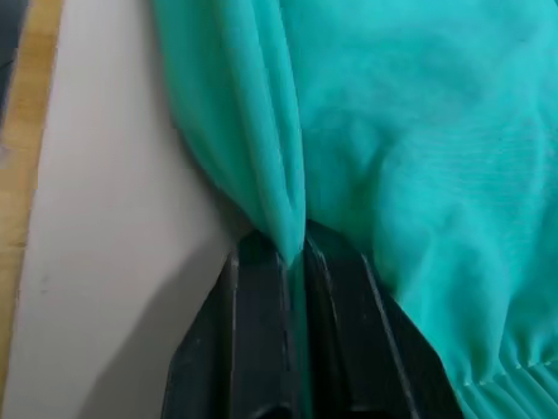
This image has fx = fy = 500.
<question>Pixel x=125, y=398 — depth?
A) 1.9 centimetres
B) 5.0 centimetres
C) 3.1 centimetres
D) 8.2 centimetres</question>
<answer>D) 8.2 centimetres</answer>
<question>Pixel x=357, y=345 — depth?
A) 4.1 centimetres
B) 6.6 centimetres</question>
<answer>B) 6.6 centimetres</answer>
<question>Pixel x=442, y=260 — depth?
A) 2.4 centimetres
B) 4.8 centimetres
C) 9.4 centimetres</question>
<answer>C) 9.4 centimetres</answer>
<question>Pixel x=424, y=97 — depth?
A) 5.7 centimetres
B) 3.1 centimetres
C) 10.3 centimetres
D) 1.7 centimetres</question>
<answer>C) 10.3 centimetres</answer>
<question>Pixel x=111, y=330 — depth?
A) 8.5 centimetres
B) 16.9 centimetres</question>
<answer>A) 8.5 centimetres</answer>
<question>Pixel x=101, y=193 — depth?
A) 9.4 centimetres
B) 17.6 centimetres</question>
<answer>A) 9.4 centimetres</answer>
